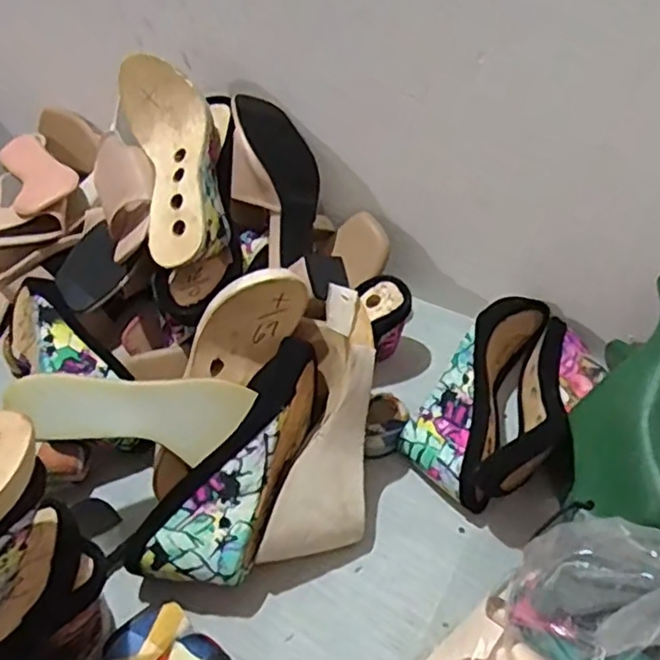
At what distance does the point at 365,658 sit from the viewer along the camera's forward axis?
0.49m

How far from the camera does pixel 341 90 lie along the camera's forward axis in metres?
0.62

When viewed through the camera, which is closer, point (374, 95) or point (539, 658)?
point (539, 658)

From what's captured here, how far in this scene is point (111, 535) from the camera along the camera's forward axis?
0.55 metres

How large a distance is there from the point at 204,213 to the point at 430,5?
263 millimetres

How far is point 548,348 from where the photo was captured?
625 mm

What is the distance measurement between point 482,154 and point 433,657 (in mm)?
434

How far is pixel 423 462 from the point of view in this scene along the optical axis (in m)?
0.58

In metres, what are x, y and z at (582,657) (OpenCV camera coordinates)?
(0.145, 0.188, 0.369)

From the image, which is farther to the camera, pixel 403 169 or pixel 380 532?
pixel 403 169

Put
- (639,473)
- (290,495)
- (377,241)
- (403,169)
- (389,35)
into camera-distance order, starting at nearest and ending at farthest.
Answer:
1. (639,473)
2. (290,495)
3. (389,35)
4. (403,169)
5. (377,241)

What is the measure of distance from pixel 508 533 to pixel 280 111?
46.9 cm

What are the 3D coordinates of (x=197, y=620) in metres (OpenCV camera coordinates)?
(-0.105, 0.230, 0.507)

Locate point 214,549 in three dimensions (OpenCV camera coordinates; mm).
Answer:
(-90, 170, 499)

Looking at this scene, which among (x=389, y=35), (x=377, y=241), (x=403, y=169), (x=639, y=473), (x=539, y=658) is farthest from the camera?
(x=377, y=241)

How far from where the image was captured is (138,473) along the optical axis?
61.1 centimetres

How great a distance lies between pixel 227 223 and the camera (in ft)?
2.08

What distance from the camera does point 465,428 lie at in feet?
1.87

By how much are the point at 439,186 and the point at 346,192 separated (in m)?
0.14

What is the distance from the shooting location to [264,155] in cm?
64.9

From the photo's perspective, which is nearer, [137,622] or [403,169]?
[137,622]

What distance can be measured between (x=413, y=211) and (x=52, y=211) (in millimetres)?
421

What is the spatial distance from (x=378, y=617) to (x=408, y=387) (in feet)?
0.79
